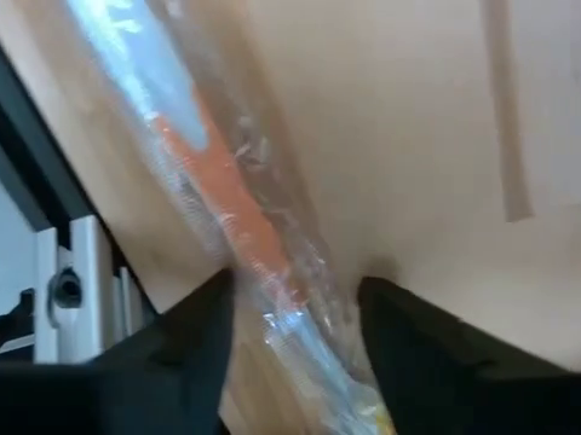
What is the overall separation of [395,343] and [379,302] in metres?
0.01

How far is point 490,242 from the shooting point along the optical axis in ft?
0.31

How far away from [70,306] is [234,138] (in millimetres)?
56

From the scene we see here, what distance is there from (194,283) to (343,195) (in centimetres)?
4.3

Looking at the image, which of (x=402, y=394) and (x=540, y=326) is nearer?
(x=402, y=394)

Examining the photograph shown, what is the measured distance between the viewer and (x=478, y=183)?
89 mm

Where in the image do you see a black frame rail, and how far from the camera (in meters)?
[9,131], 0.080 meters

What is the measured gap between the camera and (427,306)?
8.4 centimetres

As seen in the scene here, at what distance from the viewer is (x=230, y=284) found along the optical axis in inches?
3.78

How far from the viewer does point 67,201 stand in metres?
0.09

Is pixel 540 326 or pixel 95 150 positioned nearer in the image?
pixel 95 150

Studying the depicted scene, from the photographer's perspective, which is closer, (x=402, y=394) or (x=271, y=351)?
(x=402, y=394)

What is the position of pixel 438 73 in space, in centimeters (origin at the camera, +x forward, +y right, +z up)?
(7.9, 2.9, 2.8)

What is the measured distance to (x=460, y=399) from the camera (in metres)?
0.06

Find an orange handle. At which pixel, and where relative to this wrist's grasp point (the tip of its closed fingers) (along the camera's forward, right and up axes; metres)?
(236, 228), offset (-0.019, -0.015, 0.017)

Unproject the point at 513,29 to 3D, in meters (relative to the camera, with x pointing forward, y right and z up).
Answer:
(0.076, 0.041, 0.035)

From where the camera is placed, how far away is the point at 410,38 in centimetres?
7.6

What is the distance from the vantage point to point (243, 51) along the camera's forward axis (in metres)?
0.07
